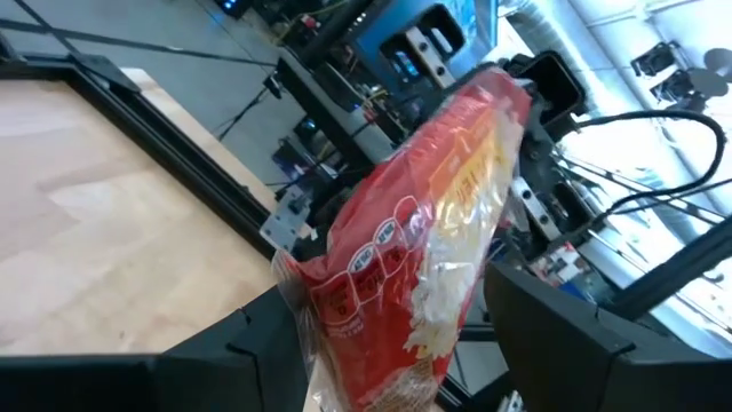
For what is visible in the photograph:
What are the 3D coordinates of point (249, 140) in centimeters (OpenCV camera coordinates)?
(-89.6, -52.5, 277.9)

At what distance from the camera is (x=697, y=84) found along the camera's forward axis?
2.85 meters

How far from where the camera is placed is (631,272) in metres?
3.81

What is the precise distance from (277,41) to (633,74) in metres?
4.43

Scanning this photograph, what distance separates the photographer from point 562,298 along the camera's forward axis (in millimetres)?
80

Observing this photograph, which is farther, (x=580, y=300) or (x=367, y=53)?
(x=367, y=53)

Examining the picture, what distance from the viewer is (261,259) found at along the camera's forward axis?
1.548 feet

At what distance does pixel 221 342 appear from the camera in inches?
2.44

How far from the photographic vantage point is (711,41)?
2961 millimetres

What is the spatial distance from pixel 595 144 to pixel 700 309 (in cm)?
193.8

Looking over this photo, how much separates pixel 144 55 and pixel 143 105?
254.1cm

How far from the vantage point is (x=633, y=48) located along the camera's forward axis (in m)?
3.46

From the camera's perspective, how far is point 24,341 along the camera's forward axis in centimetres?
22.2

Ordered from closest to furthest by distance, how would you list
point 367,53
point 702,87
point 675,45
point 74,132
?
point 74,132, point 367,53, point 702,87, point 675,45

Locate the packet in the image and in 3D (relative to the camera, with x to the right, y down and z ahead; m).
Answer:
[423,252], at (0.014, 0.011, 0.094)

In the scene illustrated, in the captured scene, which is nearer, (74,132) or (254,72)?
(74,132)

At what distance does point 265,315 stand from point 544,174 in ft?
0.76

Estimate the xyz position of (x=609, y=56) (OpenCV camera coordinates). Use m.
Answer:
(2.422, -1.550, 3.705)
